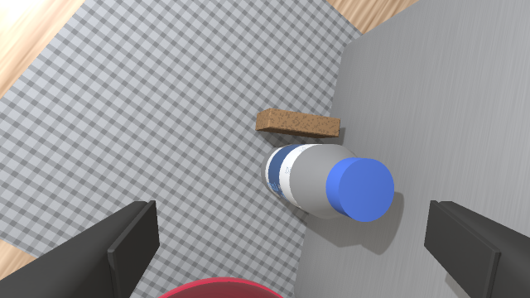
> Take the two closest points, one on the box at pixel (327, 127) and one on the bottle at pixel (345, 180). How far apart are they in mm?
8 millimetres
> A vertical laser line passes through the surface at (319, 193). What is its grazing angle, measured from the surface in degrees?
21 deg
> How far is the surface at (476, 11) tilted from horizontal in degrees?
90 deg
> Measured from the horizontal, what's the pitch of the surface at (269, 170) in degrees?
90 deg
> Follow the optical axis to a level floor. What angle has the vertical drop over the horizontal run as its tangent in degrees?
75 deg
